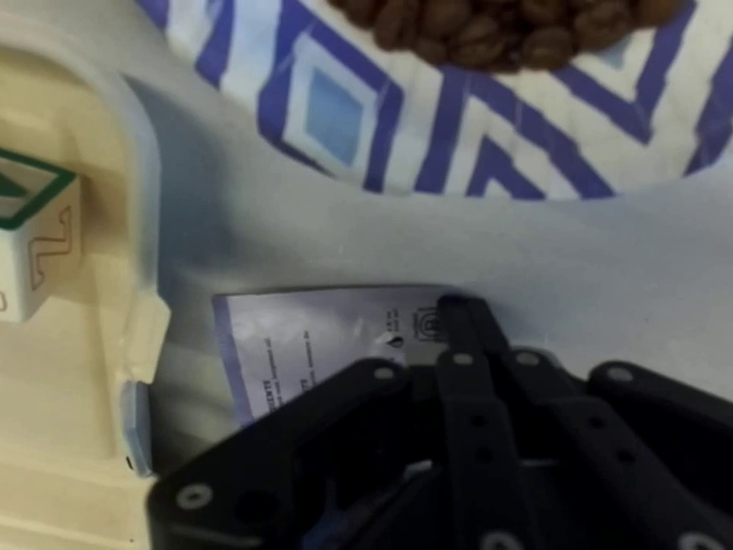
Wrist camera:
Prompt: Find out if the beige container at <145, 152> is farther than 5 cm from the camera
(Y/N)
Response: Y

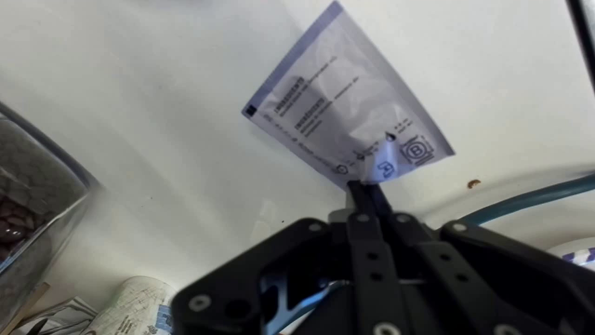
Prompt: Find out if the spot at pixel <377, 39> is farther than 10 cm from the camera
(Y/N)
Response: Y

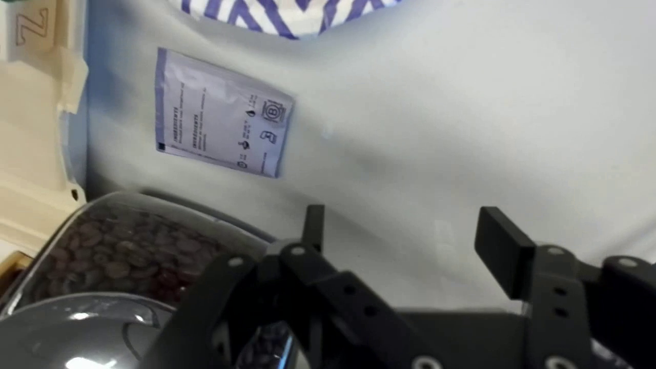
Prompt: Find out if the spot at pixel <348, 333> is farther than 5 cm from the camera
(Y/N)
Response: Y

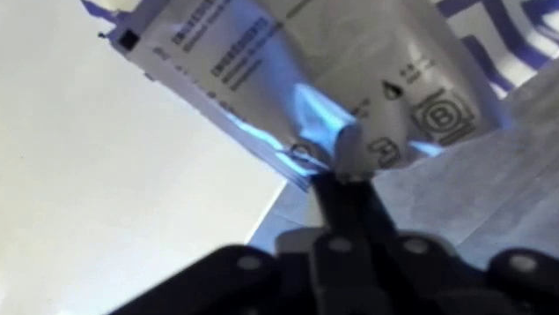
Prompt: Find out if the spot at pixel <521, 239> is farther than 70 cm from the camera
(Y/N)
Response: Y

